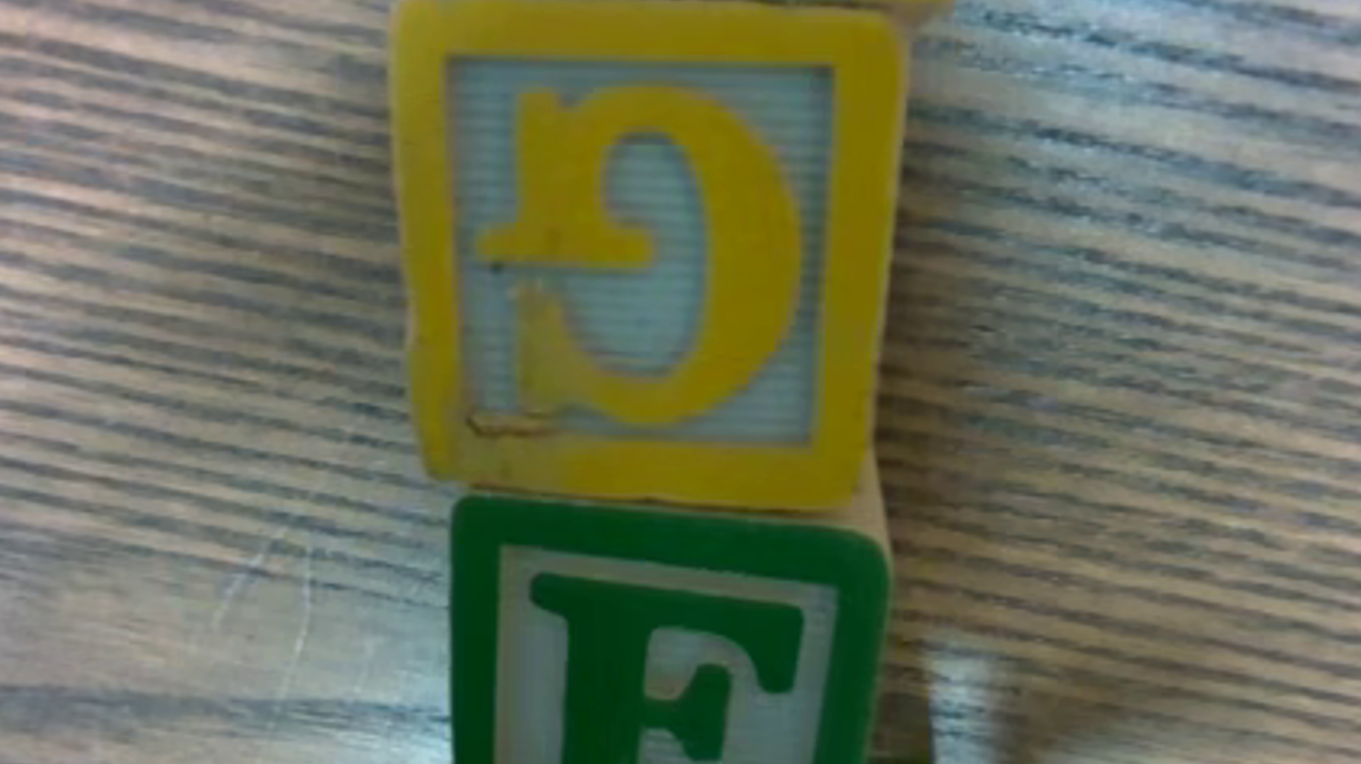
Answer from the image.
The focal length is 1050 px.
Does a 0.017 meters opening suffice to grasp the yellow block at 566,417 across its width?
no
